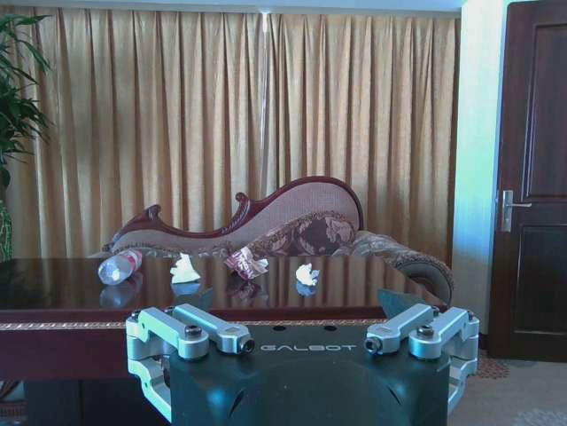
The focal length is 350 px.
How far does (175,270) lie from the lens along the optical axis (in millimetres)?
861

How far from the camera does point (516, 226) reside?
1968mm

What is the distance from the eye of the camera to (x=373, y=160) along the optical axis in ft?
9.460

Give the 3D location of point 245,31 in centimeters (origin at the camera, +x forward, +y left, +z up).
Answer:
(268.7, 26.8, 143.2)

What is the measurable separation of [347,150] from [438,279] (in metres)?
1.641

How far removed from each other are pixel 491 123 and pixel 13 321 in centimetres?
239.9

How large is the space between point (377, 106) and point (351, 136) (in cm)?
31.6

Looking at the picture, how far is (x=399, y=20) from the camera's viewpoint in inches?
109.99

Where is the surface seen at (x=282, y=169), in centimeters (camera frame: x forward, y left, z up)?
(284.3, -1.6, 37.8)

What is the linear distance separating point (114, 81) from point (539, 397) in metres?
3.361

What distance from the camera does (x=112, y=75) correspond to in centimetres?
268.4

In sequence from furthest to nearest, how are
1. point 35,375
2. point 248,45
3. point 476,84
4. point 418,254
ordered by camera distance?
1. point 248,45
2. point 476,84
3. point 418,254
4. point 35,375

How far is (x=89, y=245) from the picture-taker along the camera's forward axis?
9.231 feet

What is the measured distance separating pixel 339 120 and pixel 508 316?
71.20 inches

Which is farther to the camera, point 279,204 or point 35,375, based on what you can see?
point 279,204

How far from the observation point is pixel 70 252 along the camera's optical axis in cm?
276.4

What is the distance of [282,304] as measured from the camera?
72.0 cm

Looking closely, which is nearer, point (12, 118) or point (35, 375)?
point (35, 375)

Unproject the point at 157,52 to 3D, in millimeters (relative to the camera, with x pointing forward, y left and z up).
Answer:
(2687, 960, 1268)

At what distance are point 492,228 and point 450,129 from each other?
1.134 m

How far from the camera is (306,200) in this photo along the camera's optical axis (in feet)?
7.414

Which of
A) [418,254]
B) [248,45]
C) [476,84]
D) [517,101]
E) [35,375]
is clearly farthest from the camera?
[248,45]

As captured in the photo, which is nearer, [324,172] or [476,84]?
[476,84]
